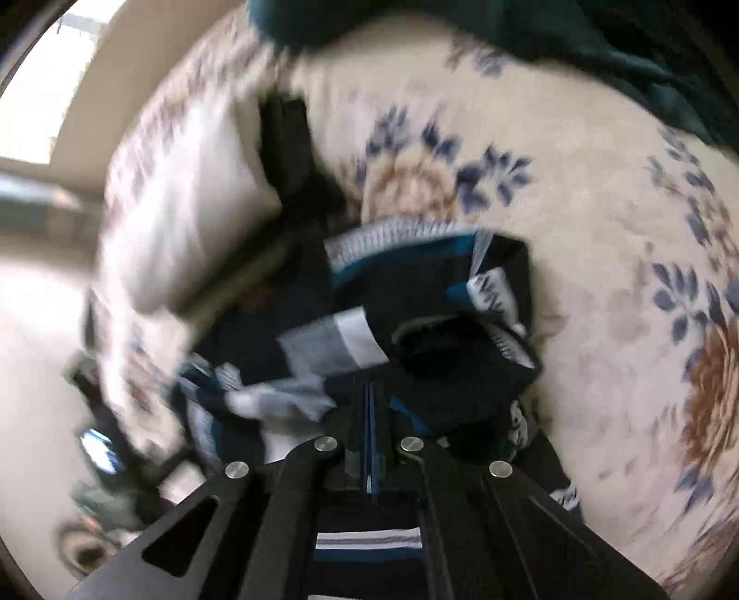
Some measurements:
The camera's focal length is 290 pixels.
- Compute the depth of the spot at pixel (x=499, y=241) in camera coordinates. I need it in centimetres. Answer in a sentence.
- It's roughly 20.2 centimeters from the lens.
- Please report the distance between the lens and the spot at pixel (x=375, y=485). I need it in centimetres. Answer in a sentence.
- The spot at pixel (x=375, y=485) sits about 6.6 centimeters away.
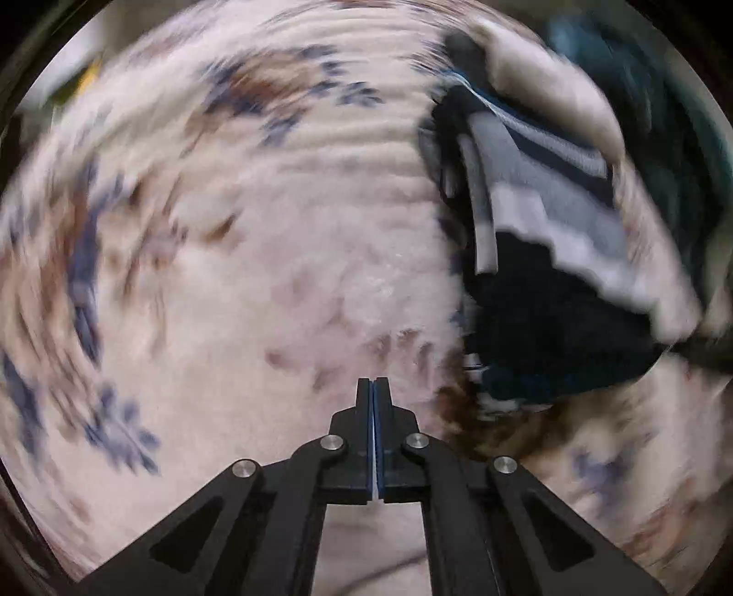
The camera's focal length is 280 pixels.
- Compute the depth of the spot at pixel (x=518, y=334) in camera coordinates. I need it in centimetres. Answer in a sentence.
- It's roughly 13.2 centimeters from the lens.
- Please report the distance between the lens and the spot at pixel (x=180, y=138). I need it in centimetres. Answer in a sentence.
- The spot at pixel (x=180, y=138) sits about 17.3 centimeters away.
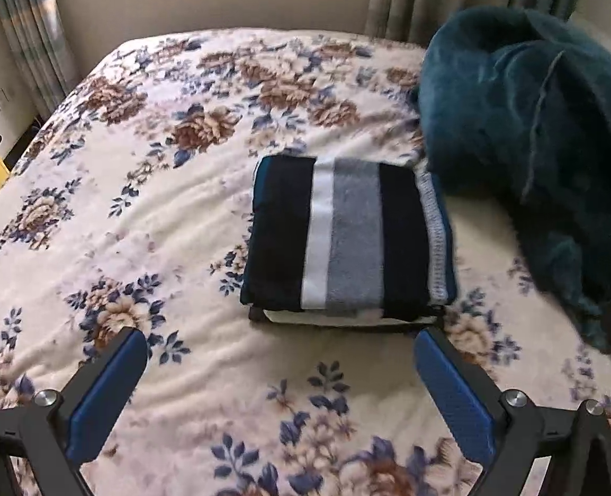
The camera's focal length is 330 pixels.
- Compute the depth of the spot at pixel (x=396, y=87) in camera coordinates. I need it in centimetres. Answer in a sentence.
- It's roughly 75.4 centimeters from the lens.
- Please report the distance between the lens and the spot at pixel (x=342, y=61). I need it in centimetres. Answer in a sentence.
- The spot at pixel (x=342, y=61) sits about 80.5 centimeters away.
